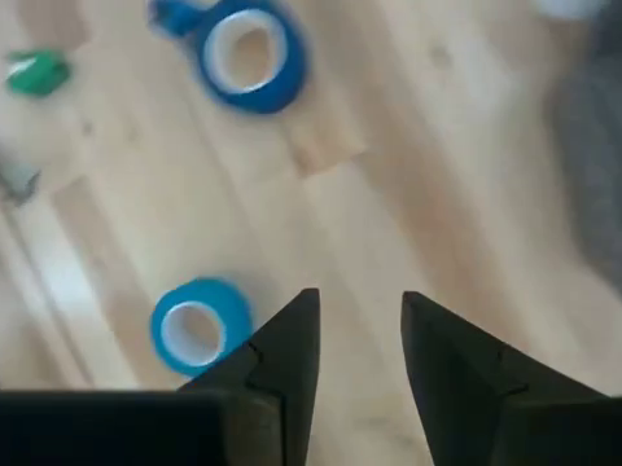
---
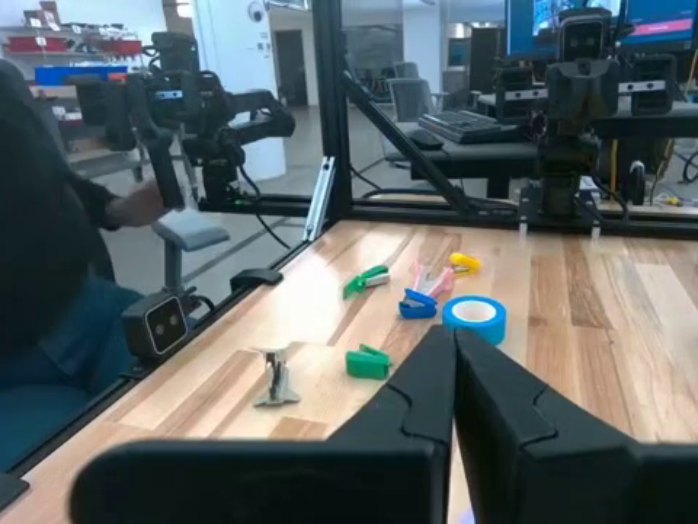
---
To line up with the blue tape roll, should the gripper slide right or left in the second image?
right
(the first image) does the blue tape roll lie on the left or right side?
left
